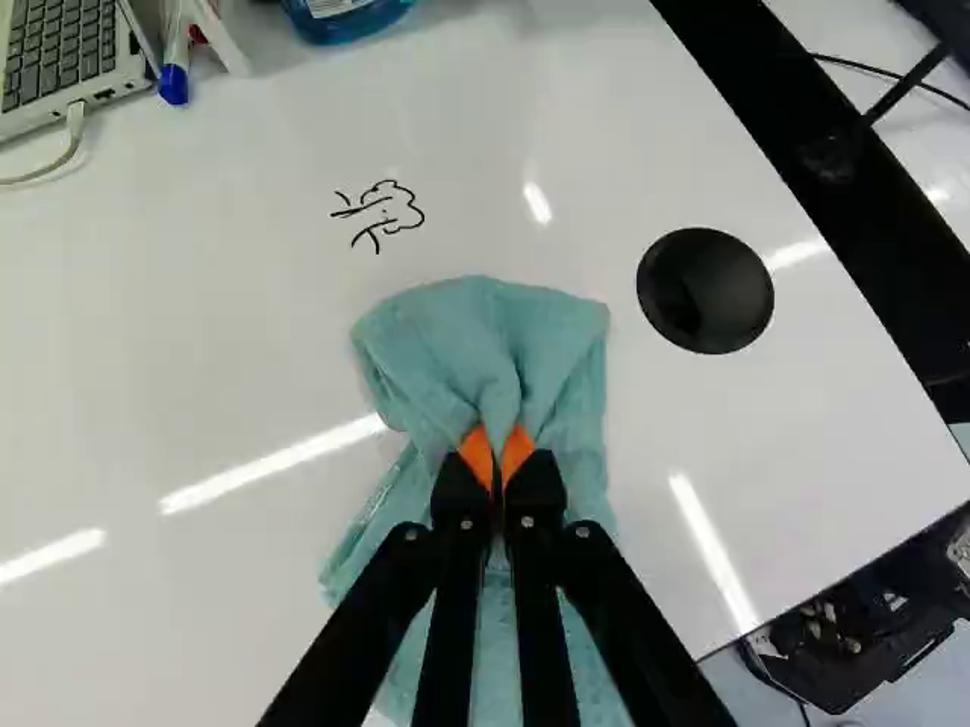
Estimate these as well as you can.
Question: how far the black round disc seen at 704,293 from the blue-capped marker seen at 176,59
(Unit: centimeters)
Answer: Roughly 43.8 cm.

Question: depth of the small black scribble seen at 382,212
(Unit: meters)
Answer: Roughly 0.255 m.

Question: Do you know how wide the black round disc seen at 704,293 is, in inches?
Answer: Roughly 3.6 in.

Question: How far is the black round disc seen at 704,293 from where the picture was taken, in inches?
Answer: Roughly 9.4 in.

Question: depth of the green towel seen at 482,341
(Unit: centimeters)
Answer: Roughly 19.8 cm.

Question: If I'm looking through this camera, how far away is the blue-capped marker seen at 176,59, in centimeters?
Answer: Roughly 27.3 cm.

